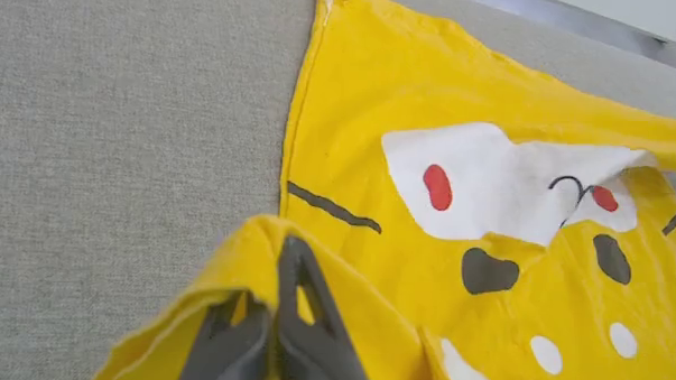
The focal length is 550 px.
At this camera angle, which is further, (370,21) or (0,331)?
(370,21)

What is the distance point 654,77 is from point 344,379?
0.601 m

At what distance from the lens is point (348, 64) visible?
323 millimetres

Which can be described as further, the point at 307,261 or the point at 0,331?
the point at 0,331

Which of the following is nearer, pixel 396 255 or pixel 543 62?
pixel 396 255

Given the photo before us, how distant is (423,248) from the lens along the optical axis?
0.856 feet

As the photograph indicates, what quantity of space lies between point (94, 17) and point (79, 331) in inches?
6.36

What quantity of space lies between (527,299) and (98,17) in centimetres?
25.1

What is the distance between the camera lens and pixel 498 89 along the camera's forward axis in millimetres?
366

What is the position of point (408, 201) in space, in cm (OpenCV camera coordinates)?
(3.3, 0.6, 27.3)

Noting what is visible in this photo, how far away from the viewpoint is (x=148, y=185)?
0.713 feet

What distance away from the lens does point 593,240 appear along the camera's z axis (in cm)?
33.1

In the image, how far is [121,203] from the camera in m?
0.207

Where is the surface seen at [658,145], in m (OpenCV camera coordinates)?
(0.201, -0.028, 0.378)

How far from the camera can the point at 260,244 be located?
9.4 centimetres

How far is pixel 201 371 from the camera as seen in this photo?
7.1 cm

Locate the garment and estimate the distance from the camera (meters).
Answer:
[545, 281], 0.291 meters

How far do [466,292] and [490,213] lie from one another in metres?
0.053
